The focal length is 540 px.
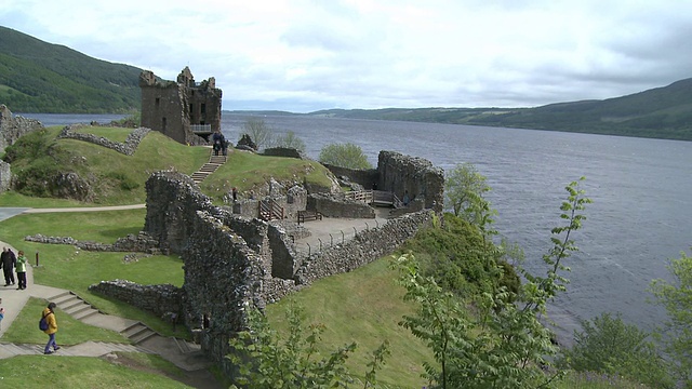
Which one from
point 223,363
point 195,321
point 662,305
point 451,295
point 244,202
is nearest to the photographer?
point 451,295

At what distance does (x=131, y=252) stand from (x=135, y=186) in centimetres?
1609

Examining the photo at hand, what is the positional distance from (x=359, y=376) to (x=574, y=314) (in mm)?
34627

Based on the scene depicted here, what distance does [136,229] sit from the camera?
125 feet

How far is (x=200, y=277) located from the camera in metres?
23.0

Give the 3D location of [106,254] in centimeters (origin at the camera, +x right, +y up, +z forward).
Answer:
(-1419, -356, 3180)

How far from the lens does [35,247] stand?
98.7 feet

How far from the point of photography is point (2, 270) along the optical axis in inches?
1006

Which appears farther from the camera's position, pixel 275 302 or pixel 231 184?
pixel 231 184

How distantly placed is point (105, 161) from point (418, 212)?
93.6ft

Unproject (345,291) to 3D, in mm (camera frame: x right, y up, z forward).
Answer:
(-29, -5114, 28359)

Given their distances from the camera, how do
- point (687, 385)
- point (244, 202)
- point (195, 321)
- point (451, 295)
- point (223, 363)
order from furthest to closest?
point (244, 202) → point (687, 385) → point (195, 321) → point (223, 363) → point (451, 295)

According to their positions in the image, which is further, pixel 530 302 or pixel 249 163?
pixel 249 163

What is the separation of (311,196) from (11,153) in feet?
96.1

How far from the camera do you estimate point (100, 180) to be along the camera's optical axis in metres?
46.2

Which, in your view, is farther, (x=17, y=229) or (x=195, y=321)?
(x=17, y=229)

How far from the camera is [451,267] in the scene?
3503 centimetres

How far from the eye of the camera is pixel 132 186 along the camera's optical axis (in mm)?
47312

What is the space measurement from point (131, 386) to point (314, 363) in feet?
25.2

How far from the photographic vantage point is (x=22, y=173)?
45.4 metres

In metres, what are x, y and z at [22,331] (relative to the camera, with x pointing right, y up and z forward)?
(-11.36, -4.80, 18.83)

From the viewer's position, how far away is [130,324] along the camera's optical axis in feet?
73.7

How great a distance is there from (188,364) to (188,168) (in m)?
34.9
